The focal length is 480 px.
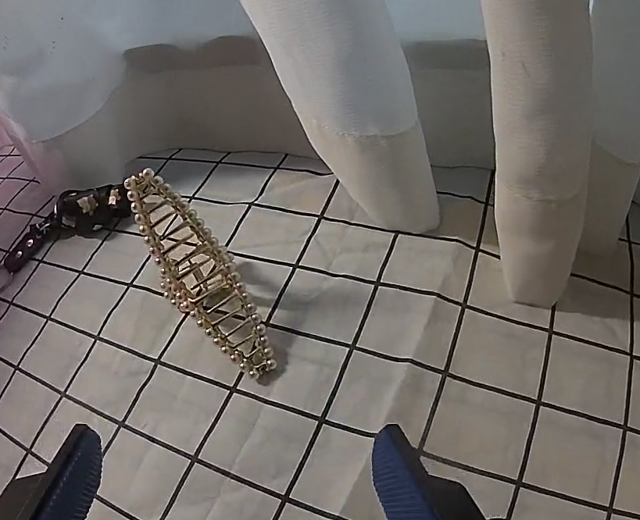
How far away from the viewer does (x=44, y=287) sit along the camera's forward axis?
0.950 ft

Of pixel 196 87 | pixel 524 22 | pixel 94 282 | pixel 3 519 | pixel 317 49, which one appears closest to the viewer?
pixel 3 519

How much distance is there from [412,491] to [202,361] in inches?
6.36

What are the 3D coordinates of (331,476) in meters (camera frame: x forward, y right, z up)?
(0.187, 0.007, -0.090)

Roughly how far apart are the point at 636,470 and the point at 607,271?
0.109 m

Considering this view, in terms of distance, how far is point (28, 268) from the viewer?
1.005 feet

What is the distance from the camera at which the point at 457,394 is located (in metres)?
0.203

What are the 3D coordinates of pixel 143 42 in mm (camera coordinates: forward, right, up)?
(309, -121, 163)

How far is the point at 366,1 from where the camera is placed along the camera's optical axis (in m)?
0.179

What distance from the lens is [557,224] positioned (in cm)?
19.3

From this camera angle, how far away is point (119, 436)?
0.211 m

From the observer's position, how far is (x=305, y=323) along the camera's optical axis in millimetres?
239

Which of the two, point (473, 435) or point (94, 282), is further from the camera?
point (94, 282)

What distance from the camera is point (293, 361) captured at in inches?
8.89

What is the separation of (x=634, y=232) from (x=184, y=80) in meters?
0.316

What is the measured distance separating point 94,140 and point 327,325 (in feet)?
0.716

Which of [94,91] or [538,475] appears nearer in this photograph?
[538,475]

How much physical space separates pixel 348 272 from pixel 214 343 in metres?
0.080

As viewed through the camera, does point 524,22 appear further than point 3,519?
Yes

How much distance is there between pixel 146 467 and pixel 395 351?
0.129 m

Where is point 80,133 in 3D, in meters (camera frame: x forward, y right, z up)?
(0.304, -0.166, 0.095)

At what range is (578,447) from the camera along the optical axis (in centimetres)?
17.8

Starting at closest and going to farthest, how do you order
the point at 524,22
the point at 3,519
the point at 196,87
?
the point at 3,519 → the point at 524,22 → the point at 196,87
